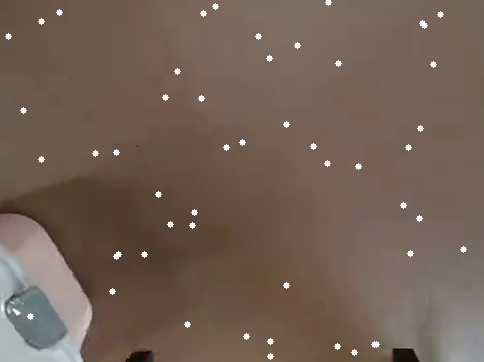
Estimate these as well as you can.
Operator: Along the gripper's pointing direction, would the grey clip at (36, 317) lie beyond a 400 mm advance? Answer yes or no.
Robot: No
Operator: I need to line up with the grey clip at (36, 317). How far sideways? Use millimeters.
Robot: 270 mm left
